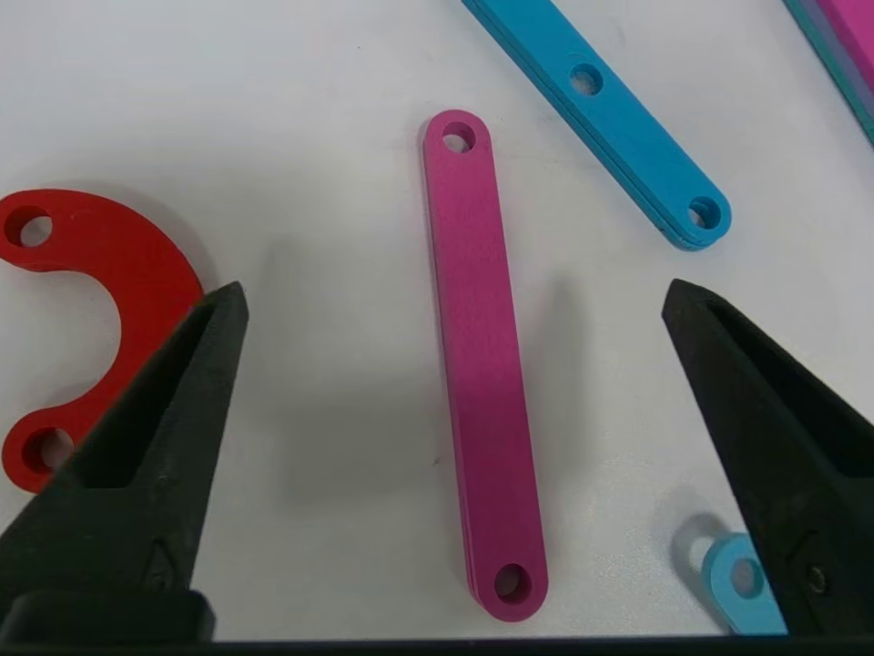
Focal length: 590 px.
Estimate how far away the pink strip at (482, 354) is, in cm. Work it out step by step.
Actual size ≈ 12.9 cm
Opposite edges: (455, 110), (512, 620)
Size in pixels = √((512 − 455)² + (620 − 110)²) = 513 px
Distance from the camera = focal length × actual size / size in pixels = 590 × 12.9 / 513 = 14.8 cm
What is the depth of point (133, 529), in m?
0.070
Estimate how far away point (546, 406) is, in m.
0.153
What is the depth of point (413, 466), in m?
0.144
